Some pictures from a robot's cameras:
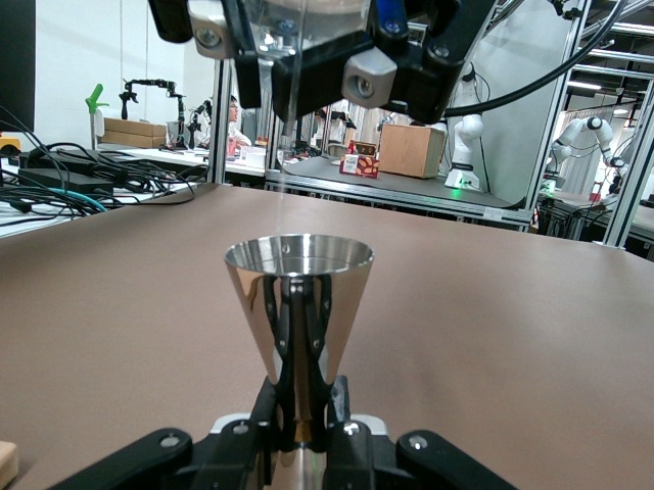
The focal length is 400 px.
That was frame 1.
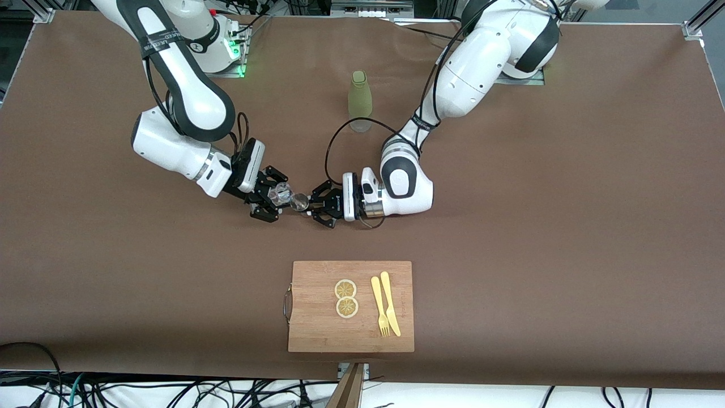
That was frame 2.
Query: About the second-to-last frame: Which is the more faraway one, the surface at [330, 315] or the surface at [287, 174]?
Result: The surface at [287, 174]
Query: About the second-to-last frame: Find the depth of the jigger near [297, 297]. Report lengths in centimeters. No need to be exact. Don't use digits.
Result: Eleven centimetres
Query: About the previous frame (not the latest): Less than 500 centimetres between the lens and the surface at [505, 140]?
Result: Yes
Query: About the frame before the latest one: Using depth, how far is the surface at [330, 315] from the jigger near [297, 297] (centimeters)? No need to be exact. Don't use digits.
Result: One centimetre
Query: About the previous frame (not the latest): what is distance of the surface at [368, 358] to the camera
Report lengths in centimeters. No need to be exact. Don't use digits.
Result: Thirty-five centimetres
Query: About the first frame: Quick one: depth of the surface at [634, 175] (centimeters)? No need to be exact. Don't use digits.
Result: One hundred five centimetres
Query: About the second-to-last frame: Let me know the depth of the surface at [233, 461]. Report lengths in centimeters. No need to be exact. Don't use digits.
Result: Ten centimetres
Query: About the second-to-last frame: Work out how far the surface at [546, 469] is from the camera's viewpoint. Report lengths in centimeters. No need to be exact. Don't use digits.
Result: Twenty-five centimetres
